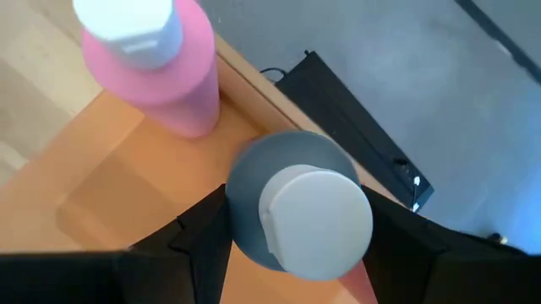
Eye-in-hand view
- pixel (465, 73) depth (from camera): 127 cm
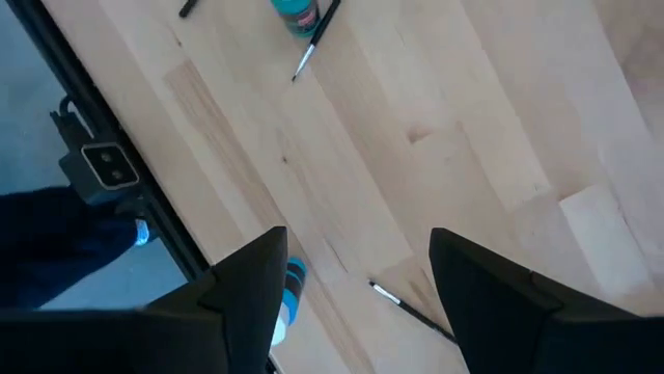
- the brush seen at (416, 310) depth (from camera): 34 cm
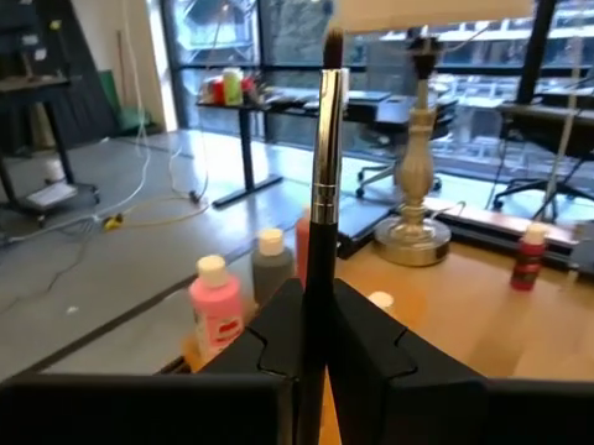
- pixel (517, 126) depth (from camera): 115 cm
